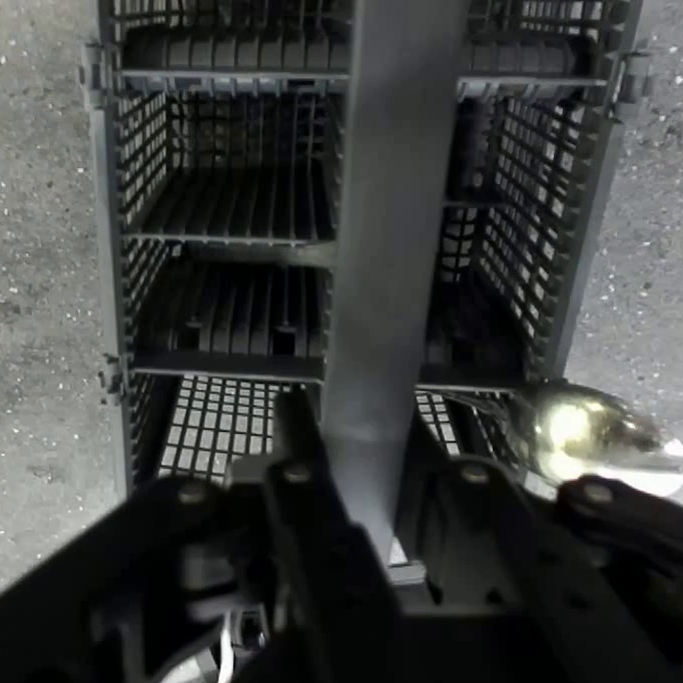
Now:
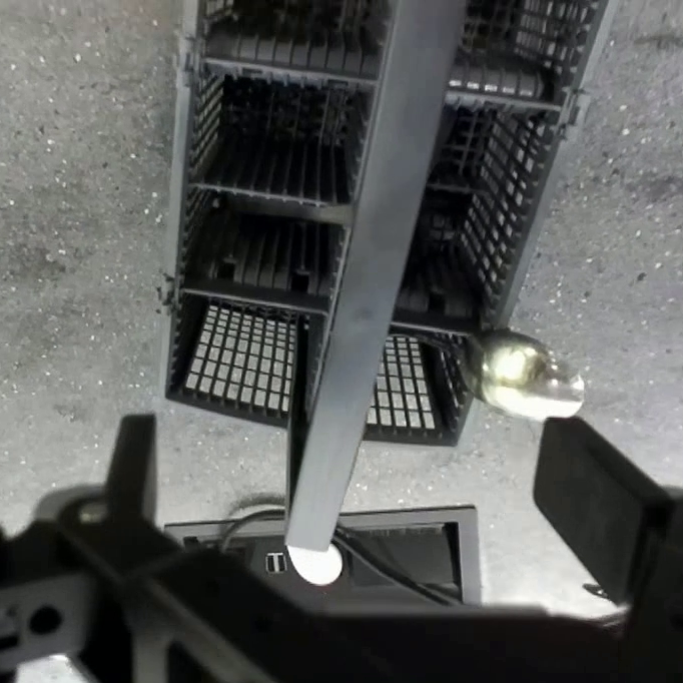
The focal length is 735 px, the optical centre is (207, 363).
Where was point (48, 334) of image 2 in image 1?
[11, 386]
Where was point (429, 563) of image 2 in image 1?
hidden
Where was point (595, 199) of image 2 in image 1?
[647, 168]
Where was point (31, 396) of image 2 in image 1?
[1, 457]
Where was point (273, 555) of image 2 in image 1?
hidden
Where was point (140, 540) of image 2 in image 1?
on the gripper
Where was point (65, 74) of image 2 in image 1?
out of view
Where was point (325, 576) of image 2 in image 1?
hidden
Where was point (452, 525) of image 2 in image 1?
hidden
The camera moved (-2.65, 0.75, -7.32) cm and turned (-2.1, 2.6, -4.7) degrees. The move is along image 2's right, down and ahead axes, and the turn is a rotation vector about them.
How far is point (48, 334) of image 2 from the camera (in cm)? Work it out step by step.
In image 1: (11, 386)
Lens distortion: small
With the camera's turn undone = (11, 386) rotated by (2.1, -2.6, 4.7) degrees = (-25, 341)
Disparity in x = -25 − 48 = -73 px
Pixels from centre = -25 − 207 = -232 px
Depth = (focal length × move right − pixels from centre × move ahead) ÷ disparity = (735 × (-2.65) − (-232) × (-7.32)) ÷ (-73) = (-1947.75 − 1698.24) ÷ (-73) = -3645.99 ÷ (-73) = 49.9 cm
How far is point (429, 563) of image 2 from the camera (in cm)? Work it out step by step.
In image 1: hidden, so can't triangulate
Estimated depth ≈ 54.3 cm
